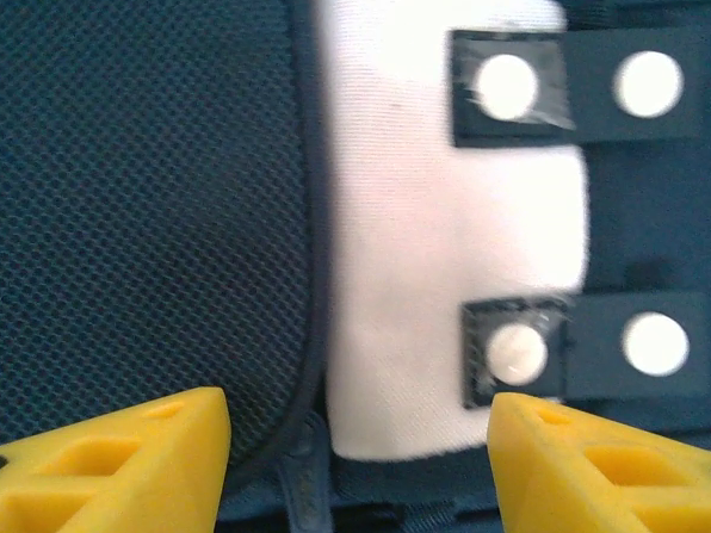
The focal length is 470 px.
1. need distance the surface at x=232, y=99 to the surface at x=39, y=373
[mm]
Roughly 69 millimetres in a straight line.
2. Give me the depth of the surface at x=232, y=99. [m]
It's about 0.099 metres away.
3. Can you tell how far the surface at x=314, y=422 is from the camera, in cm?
10.5 centimetres, roughly.
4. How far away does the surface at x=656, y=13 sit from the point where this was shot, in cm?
The surface at x=656, y=13 sits about 11.7 centimetres away.
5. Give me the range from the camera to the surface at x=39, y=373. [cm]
9.3 centimetres.
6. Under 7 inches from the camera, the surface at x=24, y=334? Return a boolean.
True
